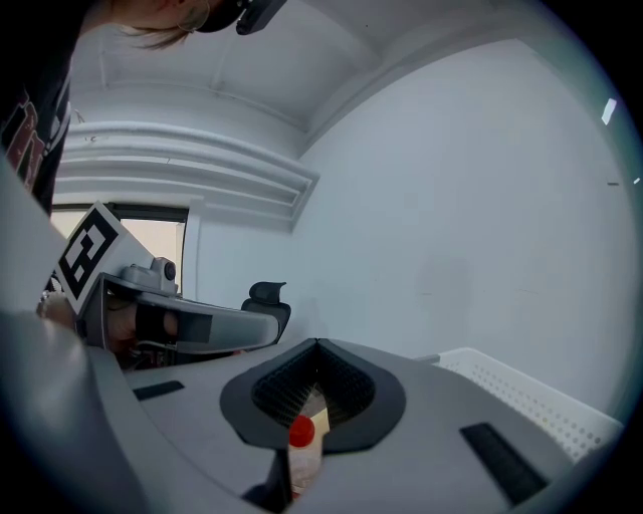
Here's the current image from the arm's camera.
Prompt: In this picture, how far from the camera is the surface at 431,317?
Options: 1890 mm | 1063 mm | 598 mm | 337 mm
Response: 598 mm

Prompt: Do you think the surface at 417,194 or the surface at 365,178 is closer to the camera?
Options: the surface at 365,178 | the surface at 417,194
Response: the surface at 417,194

Prompt: Is the surface at 447,260 out past 360 mm from the camera?
Options: Yes | No
Response: Yes

Prompt: How far would I have to move to get from the surface at 284,292 to the surface at 338,310 in a straight line?
Options: 805 mm | 1753 mm
Response: 805 mm

Prompt: Distance of the surface at 431,317 relative to the surface at 447,260?
Options: 68 mm | 34 mm | 137 mm | 274 mm
Response: 274 mm

